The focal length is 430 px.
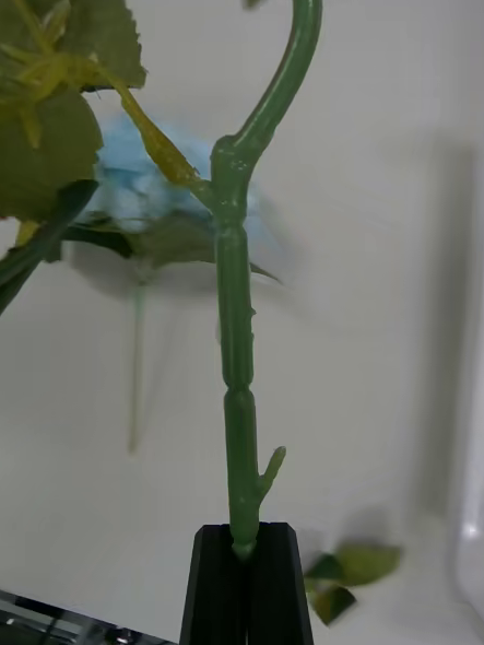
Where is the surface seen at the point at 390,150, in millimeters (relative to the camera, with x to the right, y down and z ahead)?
(111, -129, 321)

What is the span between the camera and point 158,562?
1.314ft

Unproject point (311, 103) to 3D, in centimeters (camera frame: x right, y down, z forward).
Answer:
(5.4, -16.8, 32.8)

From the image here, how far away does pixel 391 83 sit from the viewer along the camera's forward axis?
0.32 meters

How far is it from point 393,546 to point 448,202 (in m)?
0.28

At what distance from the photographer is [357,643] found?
0.37 metres

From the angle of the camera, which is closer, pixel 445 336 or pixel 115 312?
pixel 445 336

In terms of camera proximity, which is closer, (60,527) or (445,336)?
(445,336)

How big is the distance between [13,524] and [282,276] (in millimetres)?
371

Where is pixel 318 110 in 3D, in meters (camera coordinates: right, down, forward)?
(0.059, -0.162, 0.328)

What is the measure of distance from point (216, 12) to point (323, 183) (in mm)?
160

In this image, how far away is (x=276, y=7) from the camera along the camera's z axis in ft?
1.07

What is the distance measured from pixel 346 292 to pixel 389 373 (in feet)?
0.24

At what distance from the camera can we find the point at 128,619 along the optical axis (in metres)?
0.41

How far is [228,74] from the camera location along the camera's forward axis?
339 mm

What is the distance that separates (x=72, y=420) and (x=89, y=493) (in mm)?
73

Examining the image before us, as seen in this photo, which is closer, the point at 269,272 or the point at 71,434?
the point at 269,272

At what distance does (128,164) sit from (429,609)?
16.53 inches

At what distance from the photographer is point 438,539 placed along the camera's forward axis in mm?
343

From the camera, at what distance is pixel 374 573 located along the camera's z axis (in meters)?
0.35

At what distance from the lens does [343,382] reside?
0.35m
